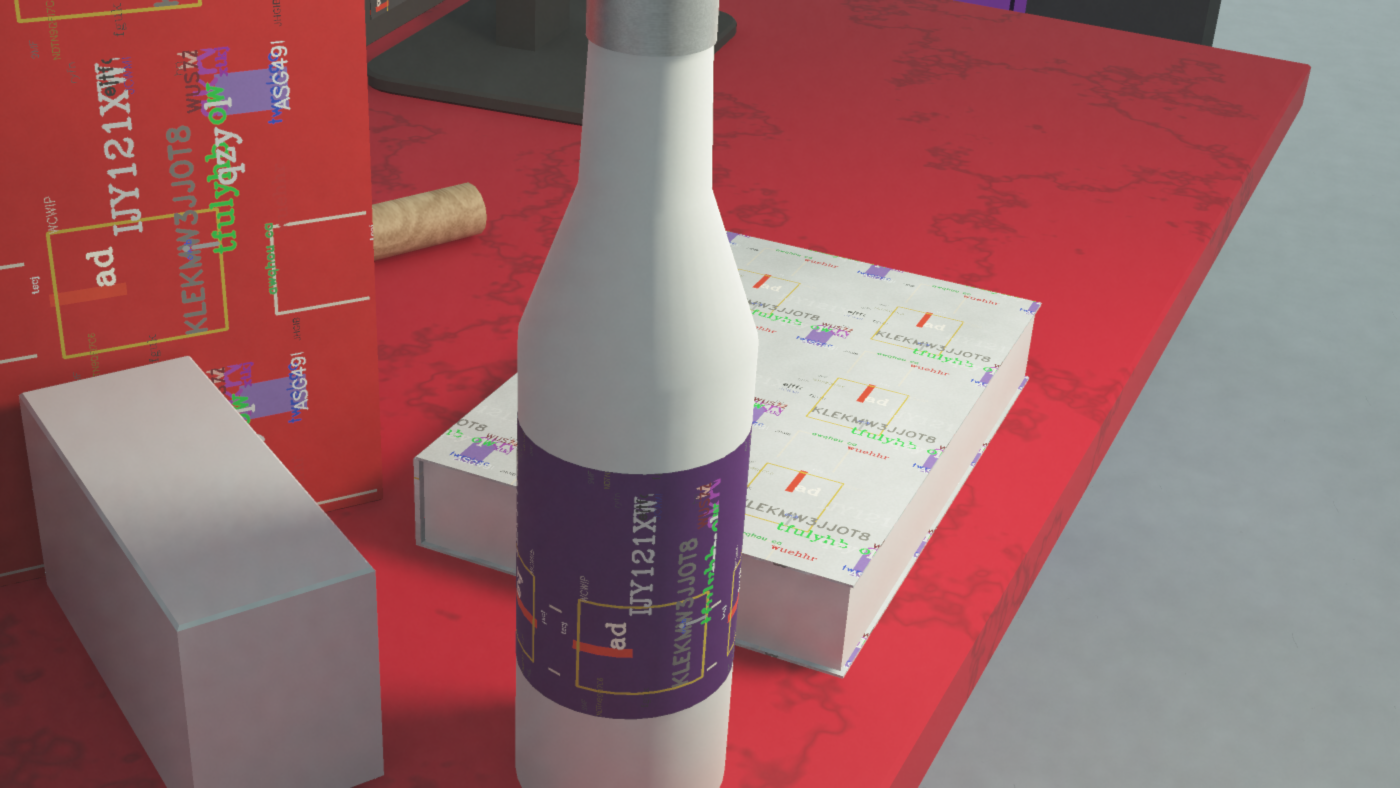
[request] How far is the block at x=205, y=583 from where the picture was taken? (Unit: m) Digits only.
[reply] 0.447
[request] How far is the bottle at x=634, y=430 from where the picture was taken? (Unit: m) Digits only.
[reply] 0.415
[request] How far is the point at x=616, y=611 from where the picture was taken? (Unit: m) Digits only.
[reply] 0.440
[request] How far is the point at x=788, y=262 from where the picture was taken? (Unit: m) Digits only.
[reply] 0.729
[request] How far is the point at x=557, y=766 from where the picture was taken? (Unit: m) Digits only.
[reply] 0.471
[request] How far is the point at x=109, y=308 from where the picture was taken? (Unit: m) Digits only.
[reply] 0.535
